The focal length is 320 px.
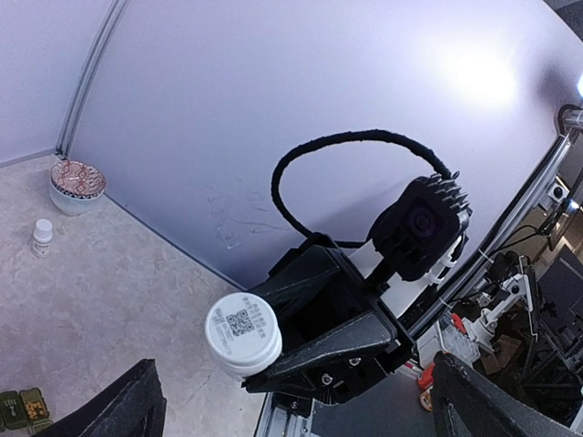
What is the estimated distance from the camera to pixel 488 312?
45.07 inches

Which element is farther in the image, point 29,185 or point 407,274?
point 29,185

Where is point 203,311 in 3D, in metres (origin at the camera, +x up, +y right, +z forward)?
(-0.170, -0.163, 0.560)

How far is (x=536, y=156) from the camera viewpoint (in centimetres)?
56.7

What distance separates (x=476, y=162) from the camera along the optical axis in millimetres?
599

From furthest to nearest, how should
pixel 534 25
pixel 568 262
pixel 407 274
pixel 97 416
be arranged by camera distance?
pixel 568 262 > pixel 534 25 > pixel 407 274 > pixel 97 416

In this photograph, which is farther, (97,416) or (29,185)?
(29,185)

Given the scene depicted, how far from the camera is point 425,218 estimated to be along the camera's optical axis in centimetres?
14.5

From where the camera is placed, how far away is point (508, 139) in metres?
0.570

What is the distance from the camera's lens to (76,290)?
421mm

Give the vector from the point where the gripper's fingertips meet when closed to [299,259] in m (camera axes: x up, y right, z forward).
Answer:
(0.029, 0.002, 0.077)

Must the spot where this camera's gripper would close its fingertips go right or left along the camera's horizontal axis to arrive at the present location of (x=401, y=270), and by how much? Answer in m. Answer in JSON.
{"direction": "right", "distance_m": 0.055}

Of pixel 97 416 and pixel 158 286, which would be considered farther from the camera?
pixel 158 286

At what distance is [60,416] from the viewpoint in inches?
10.17

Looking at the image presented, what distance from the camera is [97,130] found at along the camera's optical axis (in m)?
0.698

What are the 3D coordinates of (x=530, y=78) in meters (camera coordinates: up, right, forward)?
(0.305, 0.517, 0.519)

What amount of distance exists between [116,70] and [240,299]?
776 mm

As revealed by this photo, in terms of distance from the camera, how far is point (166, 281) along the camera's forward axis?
0.567 m

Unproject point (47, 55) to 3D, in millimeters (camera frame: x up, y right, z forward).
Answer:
(348, -522, 484)

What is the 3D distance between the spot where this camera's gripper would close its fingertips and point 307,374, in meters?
0.071

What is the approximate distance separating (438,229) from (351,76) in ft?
1.745

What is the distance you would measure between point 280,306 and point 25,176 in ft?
2.246

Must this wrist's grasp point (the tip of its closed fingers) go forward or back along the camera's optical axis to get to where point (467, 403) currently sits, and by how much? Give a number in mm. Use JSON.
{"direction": "back", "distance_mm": 24}

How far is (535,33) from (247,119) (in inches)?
26.83

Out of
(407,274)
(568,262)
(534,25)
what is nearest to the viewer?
(407,274)

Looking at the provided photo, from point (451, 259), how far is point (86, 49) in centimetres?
83.6

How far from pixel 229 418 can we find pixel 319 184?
472 mm
